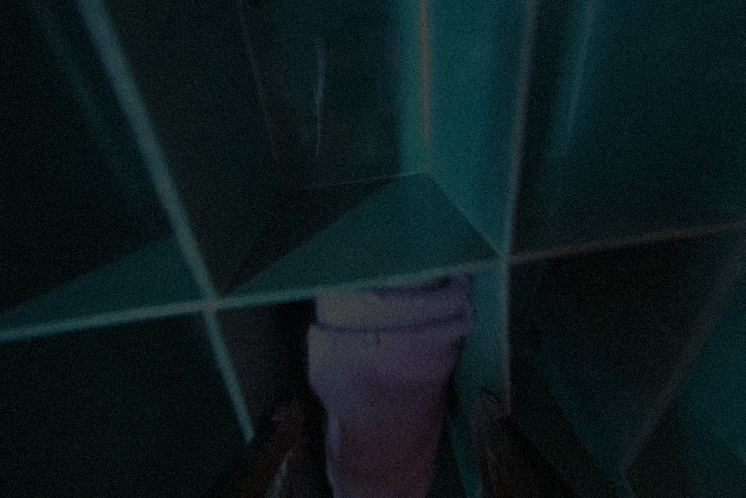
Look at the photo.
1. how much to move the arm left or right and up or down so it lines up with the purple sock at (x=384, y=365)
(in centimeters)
left by 0.1 centimeters and up by 2.4 centimeters
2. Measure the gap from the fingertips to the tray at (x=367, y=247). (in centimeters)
5.5 centimeters
